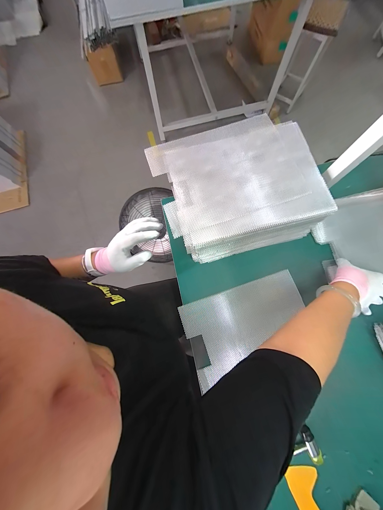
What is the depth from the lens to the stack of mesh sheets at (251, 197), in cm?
47.7
